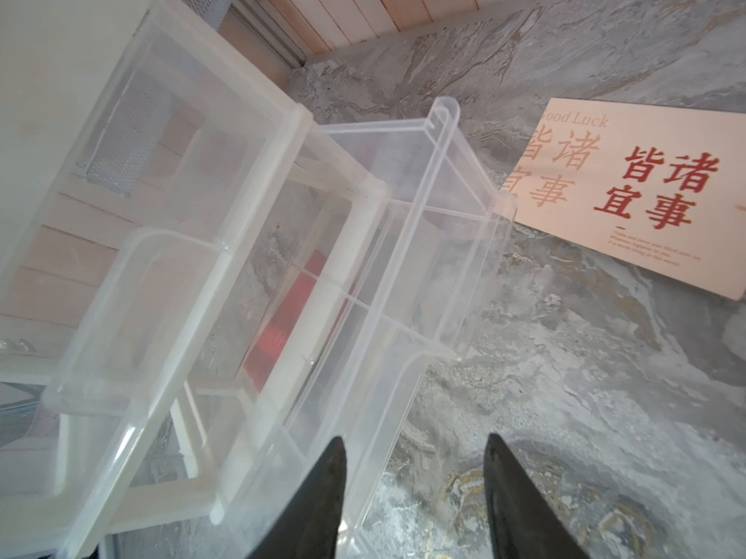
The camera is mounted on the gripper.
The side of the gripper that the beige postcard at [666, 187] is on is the right.
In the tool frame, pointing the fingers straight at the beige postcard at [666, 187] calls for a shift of 5 in right and 2 in up.
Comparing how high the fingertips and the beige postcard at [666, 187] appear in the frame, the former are lower.
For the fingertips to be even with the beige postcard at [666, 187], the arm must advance 5 in.
